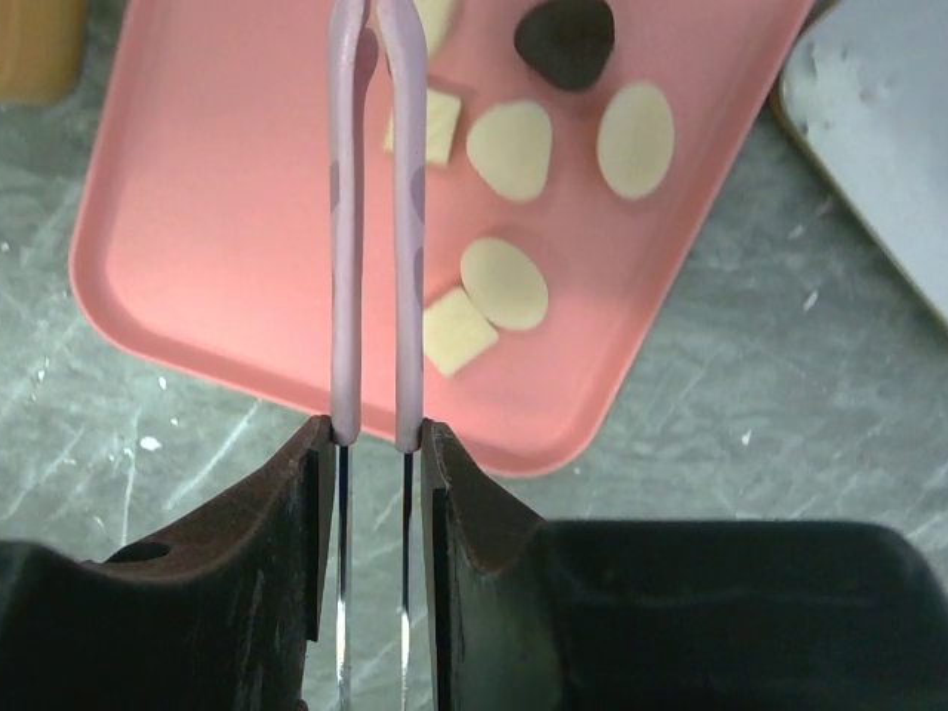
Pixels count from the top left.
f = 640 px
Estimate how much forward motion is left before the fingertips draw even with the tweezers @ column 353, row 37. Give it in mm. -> 42 mm ahead.
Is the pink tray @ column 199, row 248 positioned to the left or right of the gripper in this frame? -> left
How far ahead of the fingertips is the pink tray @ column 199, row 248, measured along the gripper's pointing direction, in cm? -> I'd say 11.1 cm.
